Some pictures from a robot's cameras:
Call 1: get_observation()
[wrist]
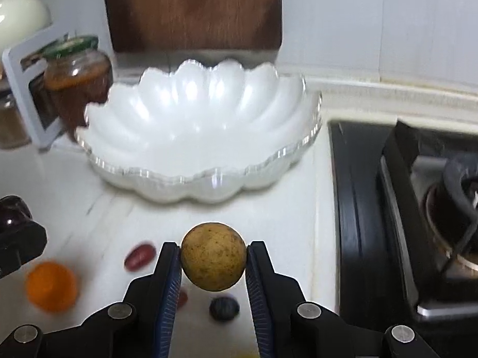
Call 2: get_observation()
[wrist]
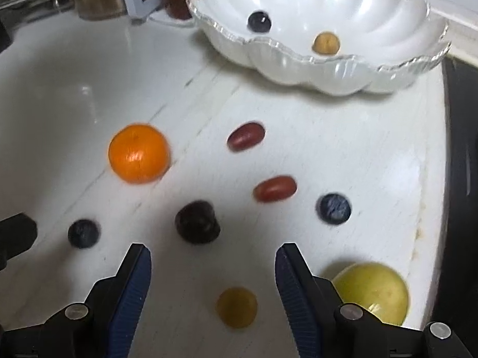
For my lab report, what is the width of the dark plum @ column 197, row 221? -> 2.7 cm
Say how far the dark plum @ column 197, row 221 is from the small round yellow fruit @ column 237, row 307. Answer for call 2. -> 5.7 cm
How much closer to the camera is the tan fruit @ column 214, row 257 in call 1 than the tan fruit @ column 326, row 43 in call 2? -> 18.9 cm
